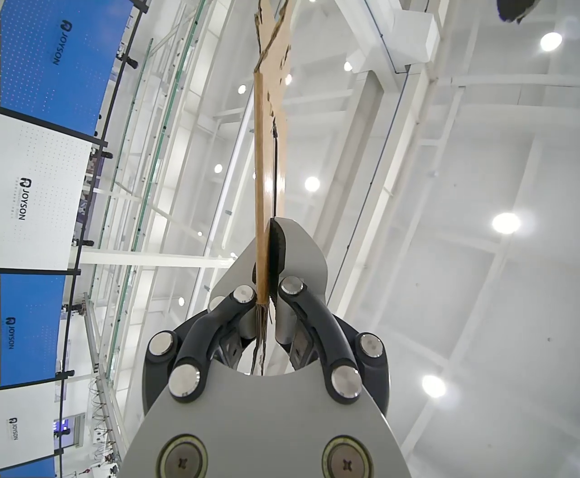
Of the point at <99, 377> and the point at <42, 327>, the camera is farther from the point at <99, 377>.
Weighing the point at <460, 177> against the point at <132, 136> for camera distance, the nearer is the point at <460, 177>.
In this image, the point at <430, 178> is behind the point at <263, 295> by roughly 333cm.
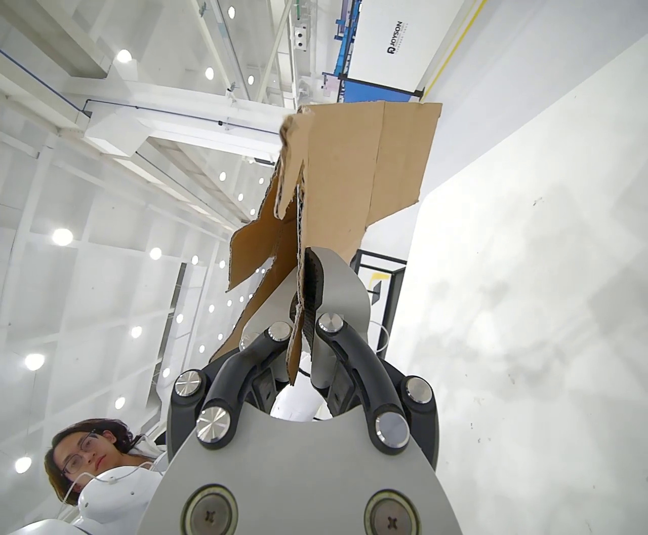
Of the point at <396, 15> and the point at <485, 73>, the camera is farther from the point at <396, 15>.
Weighing the point at <556, 425> against the point at <402, 49> for camera distance, the nearer is the point at <556, 425>.
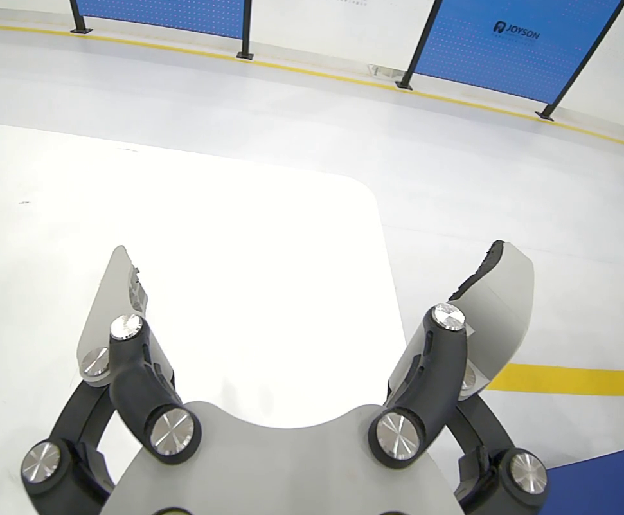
Of the point at <232, 486> and the point at <72, 179>, the camera is farther from the point at <72, 179>.
Weighing the point at <290, 289> against the point at <398, 38> for camera distance, the nearer is the point at <290, 289>.
